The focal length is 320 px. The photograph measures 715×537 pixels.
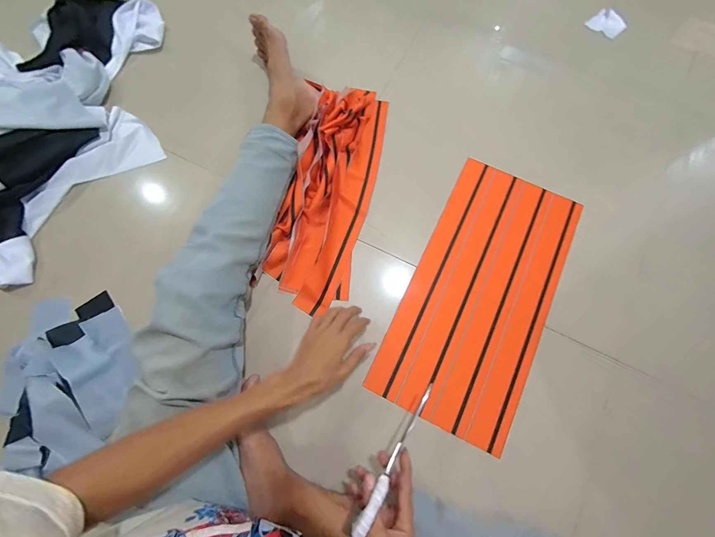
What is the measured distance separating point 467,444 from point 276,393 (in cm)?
32.9

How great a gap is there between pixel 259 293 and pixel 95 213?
34.1 cm

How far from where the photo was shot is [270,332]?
577mm

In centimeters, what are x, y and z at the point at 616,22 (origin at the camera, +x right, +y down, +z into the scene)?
(60.8, -57.7, 75.4)

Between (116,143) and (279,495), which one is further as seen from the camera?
(116,143)

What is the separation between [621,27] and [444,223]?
2.193 feet

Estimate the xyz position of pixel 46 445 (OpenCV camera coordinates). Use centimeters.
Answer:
(-47.1, 26.9, 48.6)

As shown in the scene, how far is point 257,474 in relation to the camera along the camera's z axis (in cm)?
44.5

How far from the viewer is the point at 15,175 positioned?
22.26 inches

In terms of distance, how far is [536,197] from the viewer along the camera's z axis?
0.629 meters

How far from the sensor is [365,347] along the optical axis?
49.3cm

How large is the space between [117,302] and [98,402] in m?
0.161

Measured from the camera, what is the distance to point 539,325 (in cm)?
55.1

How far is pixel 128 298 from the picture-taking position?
568 millimetres

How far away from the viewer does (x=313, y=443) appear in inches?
19.62

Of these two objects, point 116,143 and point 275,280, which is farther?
point 116,143

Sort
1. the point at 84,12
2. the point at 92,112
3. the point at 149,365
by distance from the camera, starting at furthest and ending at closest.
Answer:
the point at 84,12
the point at 92,112
the point at 149,365

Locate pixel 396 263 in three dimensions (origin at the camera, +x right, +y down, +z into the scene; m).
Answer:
(0.073, -0.009, 0.595)

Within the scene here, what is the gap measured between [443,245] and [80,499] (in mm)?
571

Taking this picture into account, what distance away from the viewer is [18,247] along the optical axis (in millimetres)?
558

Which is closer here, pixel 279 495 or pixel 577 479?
pixel 279 495

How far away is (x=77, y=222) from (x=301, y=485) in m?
0.603

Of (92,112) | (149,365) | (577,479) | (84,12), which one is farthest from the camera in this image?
(84,12)
